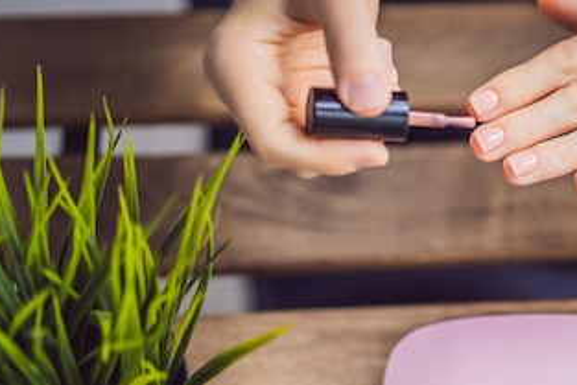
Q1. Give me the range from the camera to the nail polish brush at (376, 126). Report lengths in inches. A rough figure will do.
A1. Approximately 34 inches.

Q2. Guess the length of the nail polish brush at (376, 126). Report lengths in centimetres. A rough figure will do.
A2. Maybe 7 centimetres.

